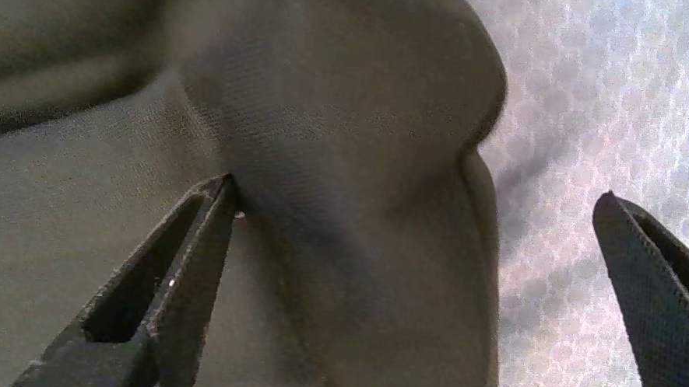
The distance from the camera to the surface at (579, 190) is 13.4 cm.
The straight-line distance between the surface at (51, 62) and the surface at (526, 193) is 12.4 cm.
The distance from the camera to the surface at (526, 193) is 13.6 cm.
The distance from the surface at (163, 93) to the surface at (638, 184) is 12.6 cm.
